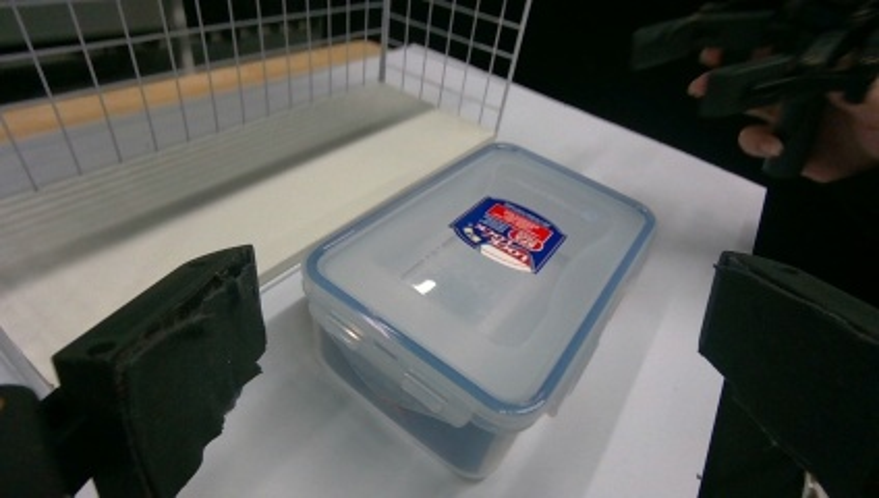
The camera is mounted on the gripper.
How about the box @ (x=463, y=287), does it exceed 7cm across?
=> Yep
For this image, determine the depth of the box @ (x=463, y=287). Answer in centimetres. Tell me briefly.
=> 20.4cm.
